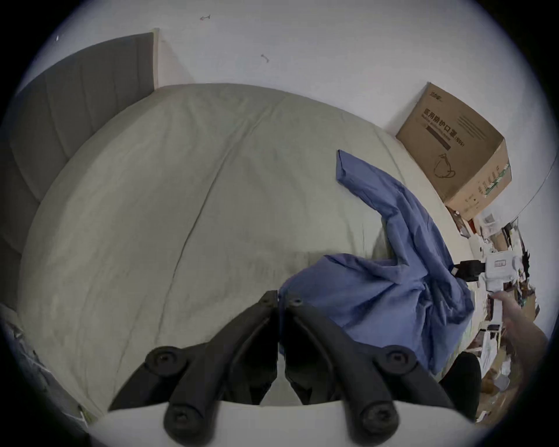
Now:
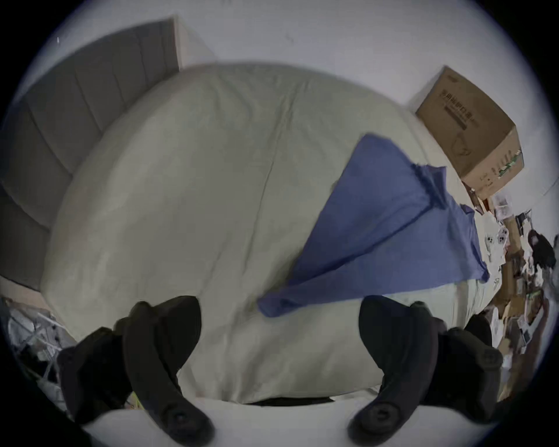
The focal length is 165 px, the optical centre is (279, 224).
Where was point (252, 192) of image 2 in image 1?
[168, 244]
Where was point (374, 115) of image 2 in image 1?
[346, 140]
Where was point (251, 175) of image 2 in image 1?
[172, 223]
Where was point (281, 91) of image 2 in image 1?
[240, 116]
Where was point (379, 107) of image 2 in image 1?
[354, 131]
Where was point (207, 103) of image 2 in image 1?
[160, 130]
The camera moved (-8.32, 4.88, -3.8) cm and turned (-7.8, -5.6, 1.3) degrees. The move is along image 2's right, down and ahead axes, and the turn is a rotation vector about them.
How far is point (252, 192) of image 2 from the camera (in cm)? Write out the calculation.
In image 1: (168, 244)
Lens distortion: too large to triangulate
Depth: about 23.0 cm
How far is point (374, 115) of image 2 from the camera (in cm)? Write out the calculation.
In image 1: (346, 140)
Lens distortion: too large to triangulate
Depth: about 43.9 cm
